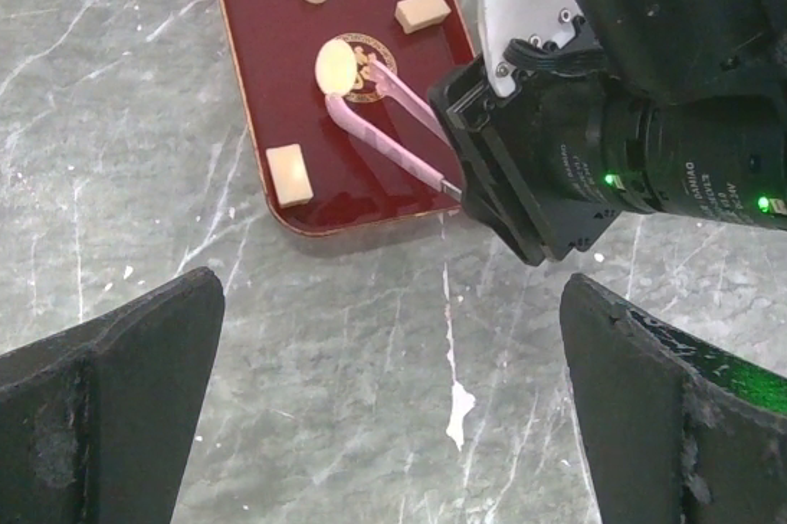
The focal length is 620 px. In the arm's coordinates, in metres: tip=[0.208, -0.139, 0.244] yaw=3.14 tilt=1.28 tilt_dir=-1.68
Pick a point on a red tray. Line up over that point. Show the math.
Red tray: pixel (367, 193)
Where the gripper would land: (267, 377)
Error right in the picture ≈ 0.053 m
Error up in the picture ≈ 0.118 m
Picture right, in the arm's axes = (cos(yaw), sin(yaw)) = (cos(3.14), sin(3.14)) = (-1.000, 0.002)
Picture up, in the arm's axes = (-sin(yaw), cos(yaw)) = (-0.002, -1.000)
Move = error right × picture right + error up × picture up = 0.053 × (-1.000, 0.002) + 0.118 × (-0.002, -1.000) = (-0.053, -0.118) m
New position = tip + move = (0.208, -0.139) + (-0.053, -0.118) = (0.155, -0.257) m
Length of the move = √((-0.053)² + (-0.118)²) = 0.129 m
Lined up before moving (within 0.02 m)? 0.129 ≥ 0.02, so no
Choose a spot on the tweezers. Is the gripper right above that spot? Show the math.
Tweezers: pixel (392, 89)
Where the gripper would land: (267, 377)
Error right in the picture ≈ 0.064 m
Error up in the picture ≈ 0.191 m
Picture right, in the arm's axes = (cos(yaw), sin(yaw)) = (cos(3.14), sin(3.14)) = (-1.000, 0.002)
Picture up, in the arm's axes = (-sin(yaw), cos(yaw)) = (-0.002, -1.000)
Move = error right × picture right + error up × picture up = 0.064 × (-1.000, 0.002) + 0.191 × (-0.002, -1.000) = (-0.064, -0.191) m
New position = tip + move = (0.208, -0.139) + (-0.064, -0.191) = (0.144, -0.330) m
Length of the move = √((-0.064)² + (-0.191)²) = 0.201 m
Lined up (within 0.02 m)? 0.201 ≥ 0.02, so no
